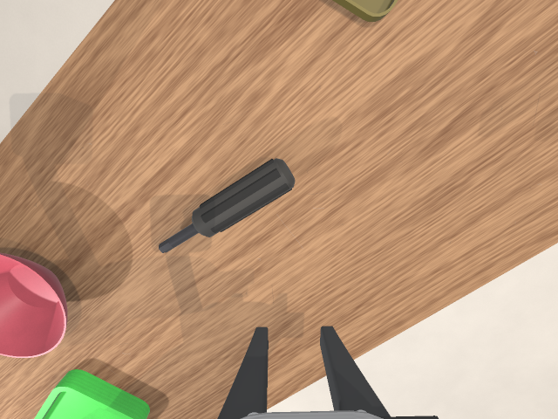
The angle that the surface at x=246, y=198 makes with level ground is 7°.
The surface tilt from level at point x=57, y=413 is 0°.
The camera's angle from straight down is 19°.
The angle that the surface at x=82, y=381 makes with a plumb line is 0°.
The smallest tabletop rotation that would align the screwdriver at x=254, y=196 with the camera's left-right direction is 32°.
